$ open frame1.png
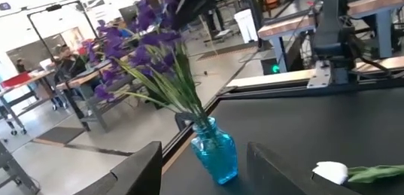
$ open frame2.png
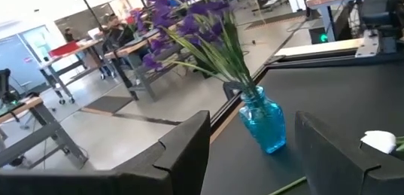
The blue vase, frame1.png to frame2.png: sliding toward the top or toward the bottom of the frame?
toward the top
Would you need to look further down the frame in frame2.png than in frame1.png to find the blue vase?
no
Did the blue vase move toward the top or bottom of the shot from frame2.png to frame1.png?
bottom
